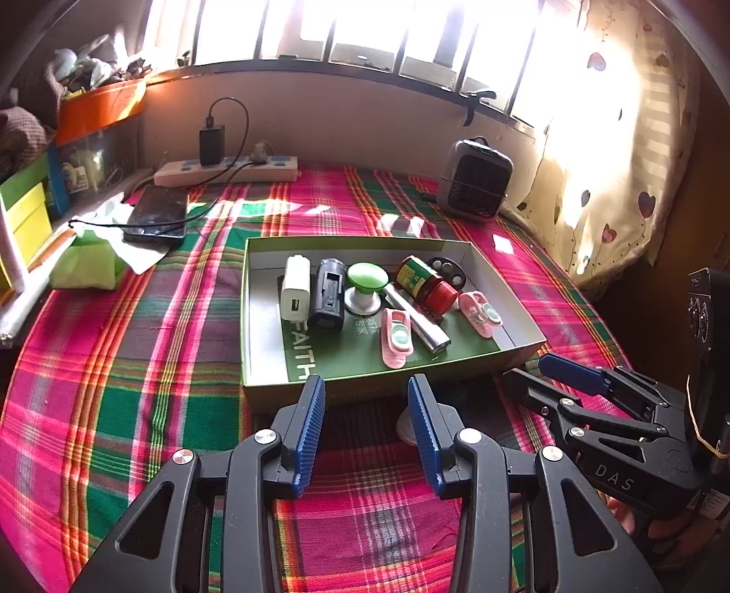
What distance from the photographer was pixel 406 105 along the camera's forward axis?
459 mm

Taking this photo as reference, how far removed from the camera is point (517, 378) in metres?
0.153

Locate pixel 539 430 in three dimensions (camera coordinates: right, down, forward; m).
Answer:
(0.147, 0.102, 0.187)

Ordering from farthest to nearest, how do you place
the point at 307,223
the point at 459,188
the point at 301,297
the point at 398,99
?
the point at 398,99 > the point at 459,188 > the point at 307,223 > the point at 301,297

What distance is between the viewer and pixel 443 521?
0.131 m

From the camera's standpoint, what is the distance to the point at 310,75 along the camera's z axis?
1.290 ft

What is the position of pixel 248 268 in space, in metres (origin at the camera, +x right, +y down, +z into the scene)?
(-0.100, -0.036, 0.226)

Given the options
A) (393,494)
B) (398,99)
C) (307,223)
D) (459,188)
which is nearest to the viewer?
(393,494)

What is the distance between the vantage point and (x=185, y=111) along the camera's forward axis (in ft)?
1.238

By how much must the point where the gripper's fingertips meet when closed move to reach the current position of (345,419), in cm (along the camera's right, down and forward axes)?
(-1.2, 3.6, 4.1)

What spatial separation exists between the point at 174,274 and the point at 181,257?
1.01 inches

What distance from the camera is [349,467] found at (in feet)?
0.490

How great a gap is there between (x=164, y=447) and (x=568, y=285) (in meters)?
0.552

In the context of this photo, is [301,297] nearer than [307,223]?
Yes

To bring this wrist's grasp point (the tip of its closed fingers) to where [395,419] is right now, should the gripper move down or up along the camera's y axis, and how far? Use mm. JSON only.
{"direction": "down", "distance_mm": 39}

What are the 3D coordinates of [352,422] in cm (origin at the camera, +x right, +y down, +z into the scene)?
(-0.7, 7.3, 17.1)

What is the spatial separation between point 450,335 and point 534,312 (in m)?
0.146

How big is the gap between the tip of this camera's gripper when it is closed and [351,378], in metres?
0.023

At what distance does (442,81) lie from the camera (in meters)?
0.437

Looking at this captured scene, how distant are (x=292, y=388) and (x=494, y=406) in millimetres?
157

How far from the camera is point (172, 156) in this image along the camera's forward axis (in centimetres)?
43.6

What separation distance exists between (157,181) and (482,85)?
0.679m

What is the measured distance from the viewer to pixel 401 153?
0.534 meters

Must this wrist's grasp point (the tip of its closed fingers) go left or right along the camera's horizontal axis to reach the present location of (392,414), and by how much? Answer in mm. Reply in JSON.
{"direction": "right", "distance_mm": 19}

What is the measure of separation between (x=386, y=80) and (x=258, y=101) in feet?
0.837

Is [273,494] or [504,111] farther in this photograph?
[504,111]

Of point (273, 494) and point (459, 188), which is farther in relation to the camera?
point (459, 188)
